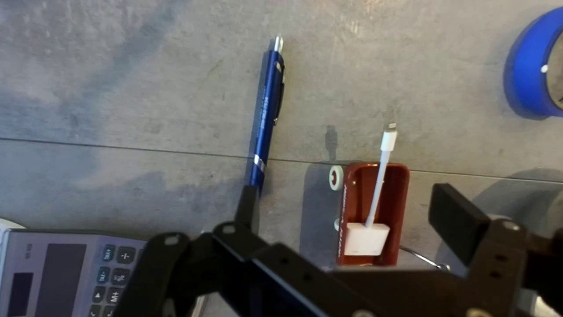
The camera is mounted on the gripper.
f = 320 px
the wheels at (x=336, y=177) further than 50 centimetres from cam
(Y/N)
N
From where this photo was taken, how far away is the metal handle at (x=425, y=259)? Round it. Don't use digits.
thirty-three centimetres
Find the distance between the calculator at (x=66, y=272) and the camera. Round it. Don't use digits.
twenty-three centimetres
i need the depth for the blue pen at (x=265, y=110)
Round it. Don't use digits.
twenty-four centimetres
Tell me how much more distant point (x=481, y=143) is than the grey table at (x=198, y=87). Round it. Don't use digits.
seven centimetres
